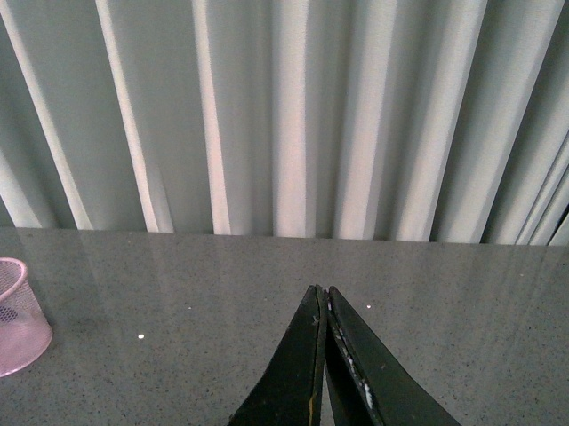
Estimate how far from the lens the point at (252, 27) is.
a) 151.1 cm
b) 87.1 cm
c) 50.2 cm
Answer: c)
depth of the point at (259, 266)
a) 56.2 cm
b) 35.6 cm
c) 22.5 cm
Answer: a)
Which of the point at (547, 187) and the point at (383, 63) is at the greater distance from the camera?
a) the point at (383, 63)
b) the point at (547, 187)
Answer: b)
depth of the point at (161, 264)
a) 22.1 cm
b) 56.6 cm
c) 90.4 cm
d) 35.4 cm
Answer: b)
Checking: how far is the point at (383, 63) from the point at (259, 266)?
a) 58.5 cm
b) 34.7 cm
Answer: b)
Under 100 cm from the camera, the point at (396, 177)?
a) Yes
b) No
Answer: a)
Check whether the distance from the camera to the point at (146, 272) exceeds 100 cm.
a) No
b) Yes
Answer: a)
